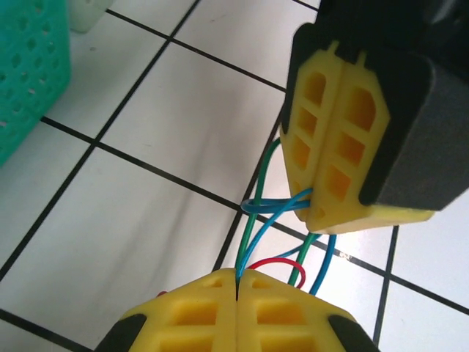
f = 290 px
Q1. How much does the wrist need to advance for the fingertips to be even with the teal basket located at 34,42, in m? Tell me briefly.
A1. Approximately 0.074 meters.

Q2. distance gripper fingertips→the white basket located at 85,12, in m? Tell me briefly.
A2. 0.201 meters away.

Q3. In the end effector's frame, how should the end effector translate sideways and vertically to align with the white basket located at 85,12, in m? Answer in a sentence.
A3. It's 0.101 meters left and 0.086 meters up.

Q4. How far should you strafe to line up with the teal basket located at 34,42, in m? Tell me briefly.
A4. Maybe 0.092 meters left.

